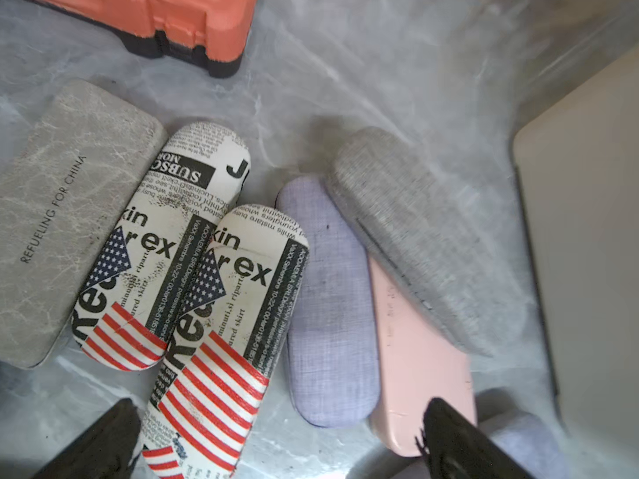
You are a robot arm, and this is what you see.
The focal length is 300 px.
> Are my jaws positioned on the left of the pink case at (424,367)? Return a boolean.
true
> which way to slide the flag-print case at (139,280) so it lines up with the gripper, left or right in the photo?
right
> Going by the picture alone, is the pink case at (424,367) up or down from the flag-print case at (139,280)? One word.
down
